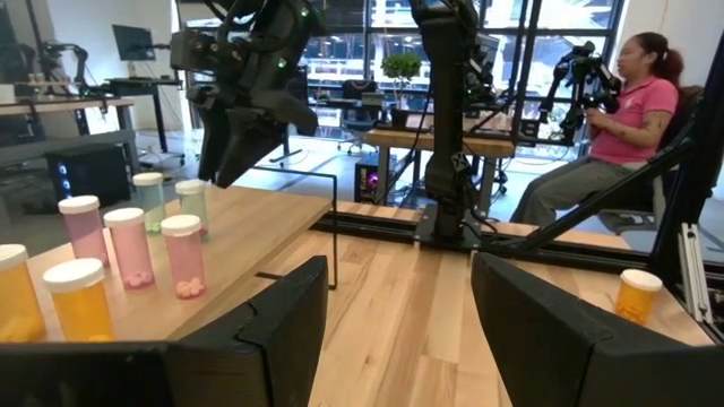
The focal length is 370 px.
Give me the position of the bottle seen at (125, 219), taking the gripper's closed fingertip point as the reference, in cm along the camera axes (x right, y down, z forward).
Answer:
(-19.4, -0.9, 16.8)
